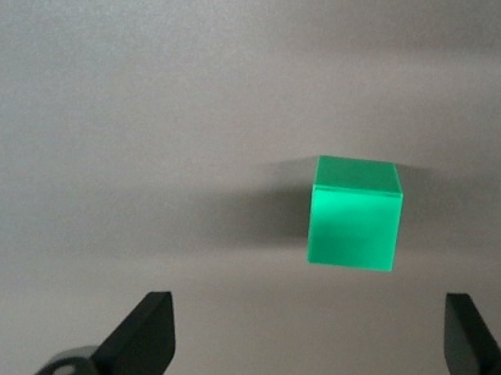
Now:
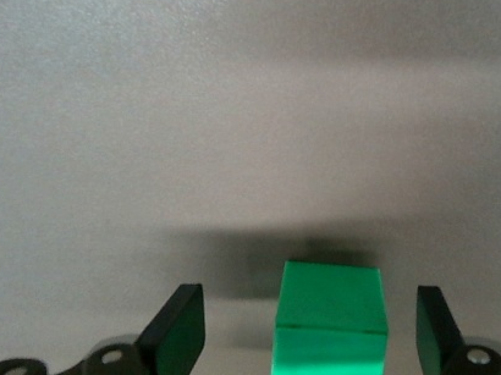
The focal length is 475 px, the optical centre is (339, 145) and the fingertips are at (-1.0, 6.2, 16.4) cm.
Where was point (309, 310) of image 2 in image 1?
[339, 182]
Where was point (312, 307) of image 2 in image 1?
[341, 180]
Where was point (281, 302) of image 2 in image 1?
[317, 177]
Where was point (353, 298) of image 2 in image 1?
[374, 176]
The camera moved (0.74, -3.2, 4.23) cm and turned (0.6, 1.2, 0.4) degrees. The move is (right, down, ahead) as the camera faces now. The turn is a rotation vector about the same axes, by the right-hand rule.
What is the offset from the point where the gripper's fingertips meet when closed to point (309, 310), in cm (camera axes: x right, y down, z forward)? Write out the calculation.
Match in image 1: (339, 182)
Lens distortion: small
Without the rotation = (339, 182) rotated by (-0.6, -1.2, -0.4) degrees = (329, 187)
Shift in y = 187 - 310 = -123 px
Pixels from centre = 187 - 145 = 42 px
Depth = (focal length * move down - pixels from centre * move ahead) / shift = (475 * (-3.2) - 42 * 4.23) / (-123) = (-1520 - 177.66) / (-123) = -1697.66 / (-123) = 13.8 cm
Right of the camera = (x - centre x) * depth / focal length = (309 - 339) * 13.8 / 475 = -0.9 cm
Down from the camera = (y - centre y) * depth / focal length = (310 - 145) * 13.8 / 475 = 4.8 cm
From the fingertips = (right, down, depth) - fingertips = (-0.9, 4.8, 13.8) - (-1.0, 6.2, 16.4) = (0.1, -1.4, -2.6) cm
Is that point where the fingertips would close? maybe
